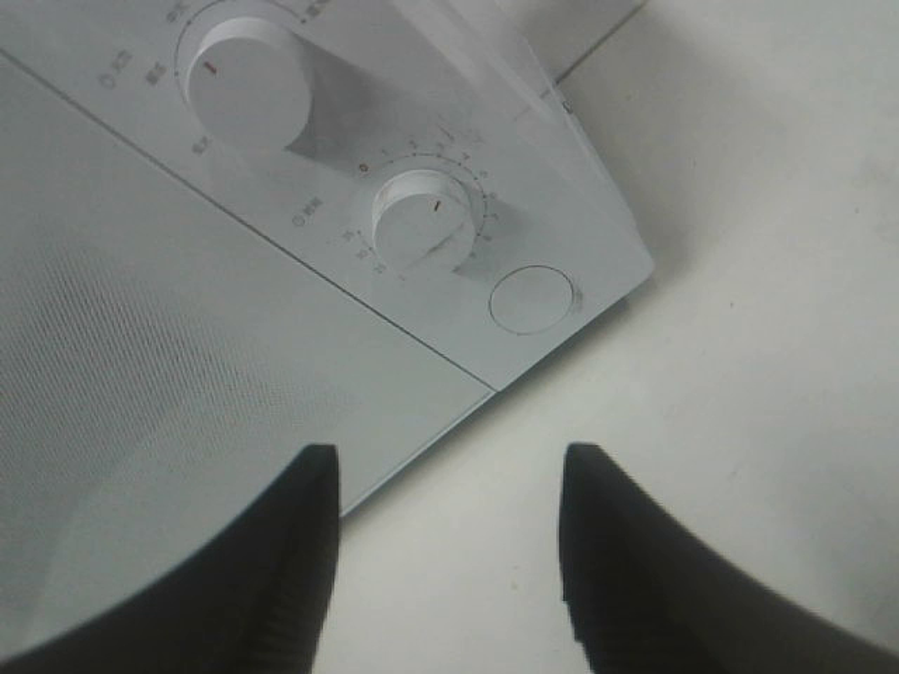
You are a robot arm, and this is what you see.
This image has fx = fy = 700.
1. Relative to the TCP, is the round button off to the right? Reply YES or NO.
YES
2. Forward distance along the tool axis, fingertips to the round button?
0.169 meters
